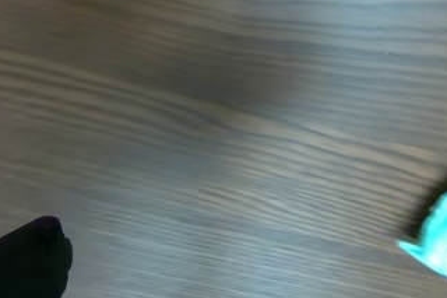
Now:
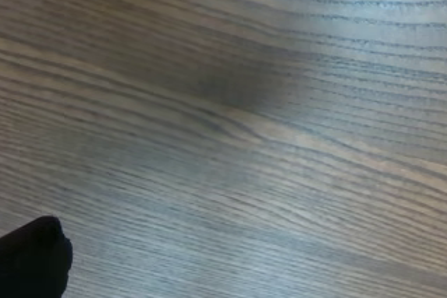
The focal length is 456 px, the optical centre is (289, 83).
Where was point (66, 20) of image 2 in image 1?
[21, 17]
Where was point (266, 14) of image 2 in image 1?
[224, 2]
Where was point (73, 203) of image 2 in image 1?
[43, 203]
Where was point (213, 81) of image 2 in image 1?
[174, 73]
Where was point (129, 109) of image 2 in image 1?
[91, 105]
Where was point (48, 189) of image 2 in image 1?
[15, 189]
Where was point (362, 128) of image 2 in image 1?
[329, 113]
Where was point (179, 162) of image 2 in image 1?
[146, 157]
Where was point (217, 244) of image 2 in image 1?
[190, 237]
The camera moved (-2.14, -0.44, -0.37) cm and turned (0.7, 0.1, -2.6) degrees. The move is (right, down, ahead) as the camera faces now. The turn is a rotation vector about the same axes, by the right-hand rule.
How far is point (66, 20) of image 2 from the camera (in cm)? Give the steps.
In image 1: (21, 17)
Lens distortion: small
Corrected for the turn = (21, 17) rotated by (-0.7, -0.1, 2.6) degrees = (24, 11)
Disparity in x = 24 - 66 = -42 px
Pixels from centre = 24 - 289 = -265 px
Depth = (focal length * move right - pixels from centre * move ahead) / disparity = (456 * (-2.14) - (-265) * (-0.37)) / (-42) = (-975.84 - 98.05) / (-42) = -1073.89 / (-42) = 25.6 cm
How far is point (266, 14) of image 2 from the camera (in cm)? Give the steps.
In image 1: (224, 2)
Lens distortion: small
Corrected for the turn = (224, 2) rotated by (-0.7, -0.1, 2.6) degrees = (227, 5)
Disparity in x = 227 - 266 = -39 px
Pixels from centre = 227 - 289 = -62 px
Depth = (focal length * move right - pixels from centre * move ahead) / disparity = (456 * (-2.14) - (-62) * (-0.37)) / (-39) = (-975.84 - 22.94) / (-39) = -998.78 / (-39) = 25.6 cm
